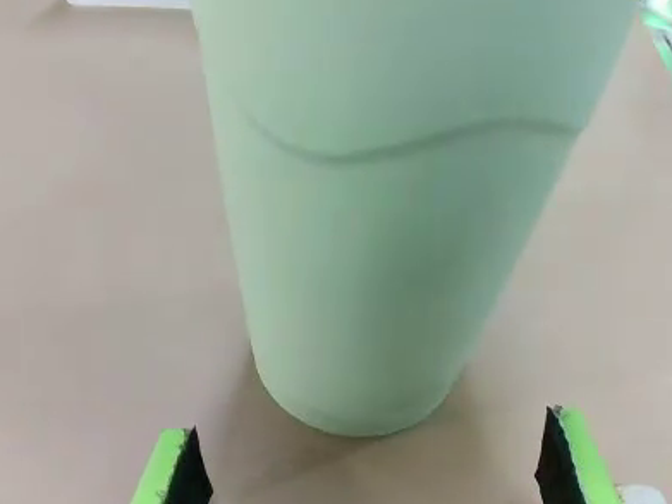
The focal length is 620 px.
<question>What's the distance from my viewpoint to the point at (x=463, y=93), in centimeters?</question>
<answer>8.4 cm</answer>
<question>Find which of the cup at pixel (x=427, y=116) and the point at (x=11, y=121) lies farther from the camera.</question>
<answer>the point at (x=11, y=121)</answer>
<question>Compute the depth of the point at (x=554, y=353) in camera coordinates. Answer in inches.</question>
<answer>7.9 in</answer>
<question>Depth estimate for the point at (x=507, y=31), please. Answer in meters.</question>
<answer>0.076 m</answer>
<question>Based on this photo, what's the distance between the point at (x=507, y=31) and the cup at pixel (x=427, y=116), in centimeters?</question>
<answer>1.7 cm</answer>
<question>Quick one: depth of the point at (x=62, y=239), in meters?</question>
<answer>0.219 m</answer>
